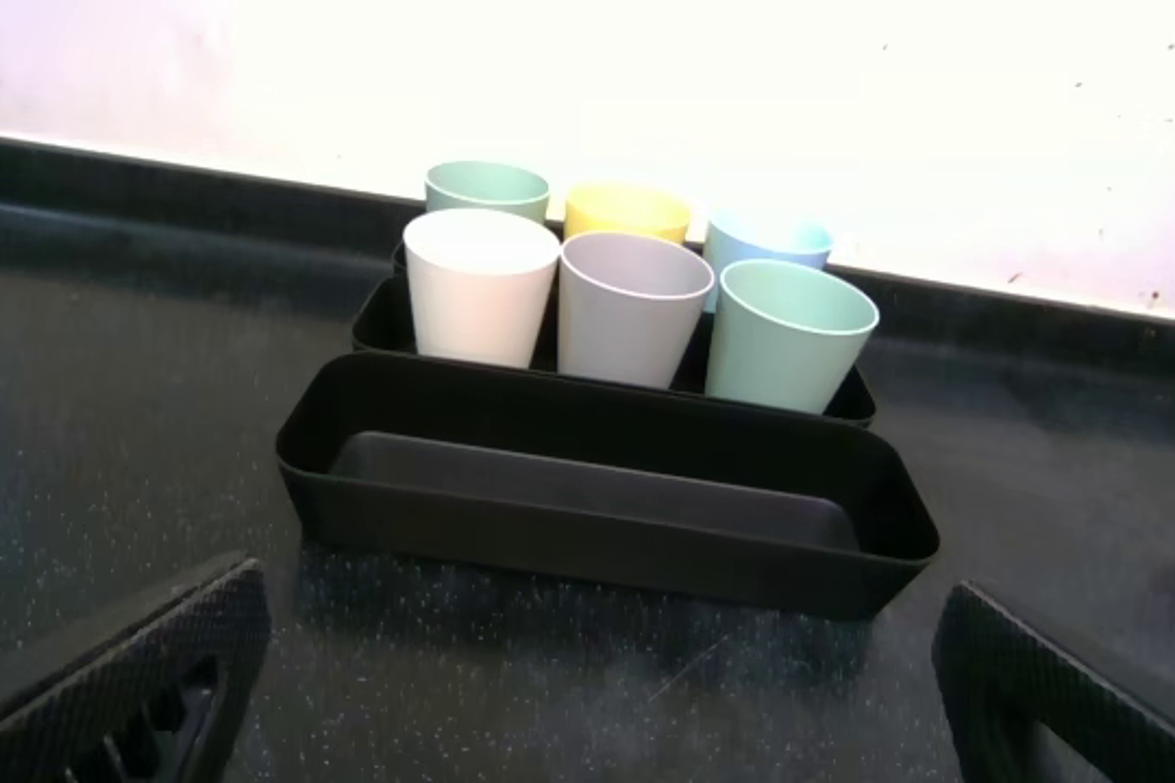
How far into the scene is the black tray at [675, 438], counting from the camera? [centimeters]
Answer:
Roughly 34.4 cm from the viewpoint.
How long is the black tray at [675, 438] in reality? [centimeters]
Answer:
Around 27.0 cm, longest side.
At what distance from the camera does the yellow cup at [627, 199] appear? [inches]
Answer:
Estimated at 17.8 in.
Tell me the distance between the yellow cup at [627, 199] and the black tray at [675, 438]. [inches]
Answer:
Looks like 7.2 in.
